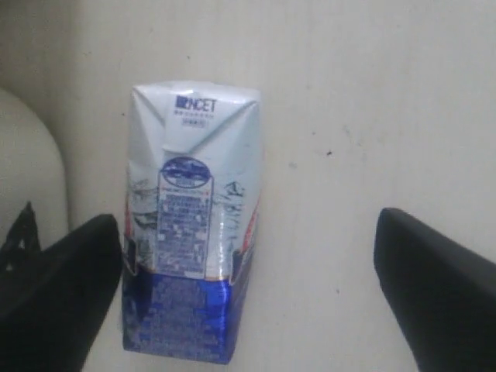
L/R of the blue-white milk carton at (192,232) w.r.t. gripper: left
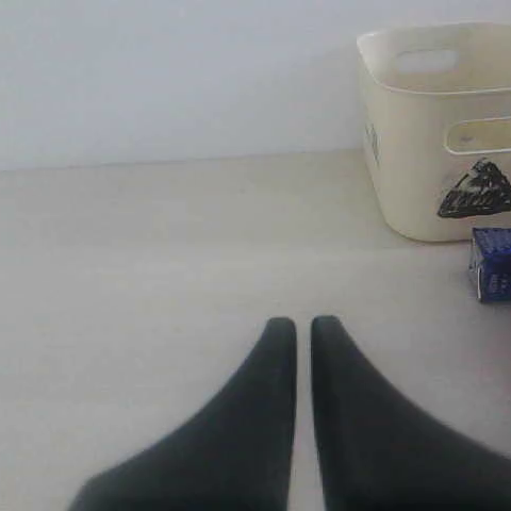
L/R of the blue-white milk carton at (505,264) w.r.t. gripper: right
